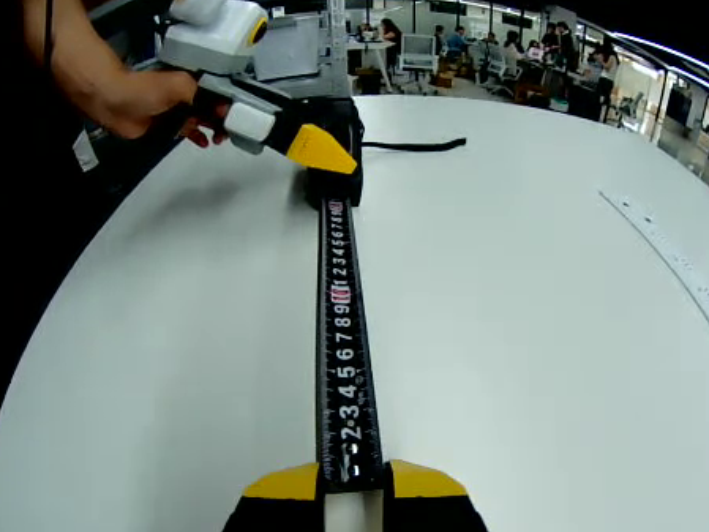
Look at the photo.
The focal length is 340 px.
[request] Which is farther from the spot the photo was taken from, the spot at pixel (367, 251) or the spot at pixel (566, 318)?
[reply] The spot at pixel (367, 251)
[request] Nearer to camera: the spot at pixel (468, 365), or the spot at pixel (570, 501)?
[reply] The spot at pixel (570, 501)
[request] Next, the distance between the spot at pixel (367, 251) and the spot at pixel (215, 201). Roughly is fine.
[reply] 7 inches
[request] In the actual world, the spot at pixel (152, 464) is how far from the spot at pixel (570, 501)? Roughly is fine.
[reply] 8 inches
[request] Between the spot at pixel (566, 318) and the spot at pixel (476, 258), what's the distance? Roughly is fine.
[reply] 3 inches
